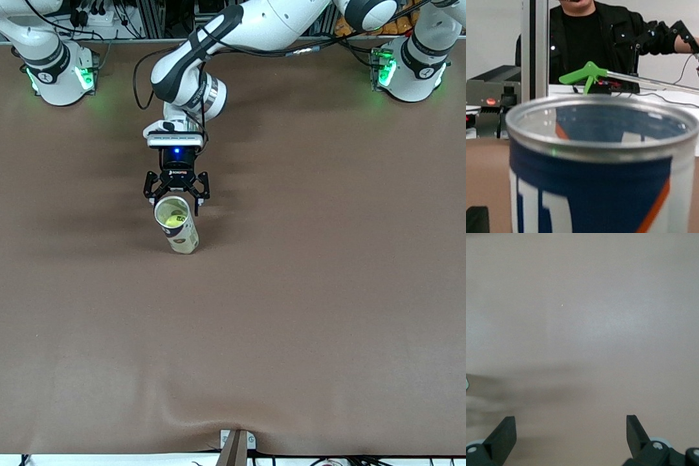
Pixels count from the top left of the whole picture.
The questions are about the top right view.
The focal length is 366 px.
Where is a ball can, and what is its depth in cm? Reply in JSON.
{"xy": [598, 220], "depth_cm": 11.8}
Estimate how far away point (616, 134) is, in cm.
17.5
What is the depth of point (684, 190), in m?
0.13
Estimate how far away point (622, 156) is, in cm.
11.4
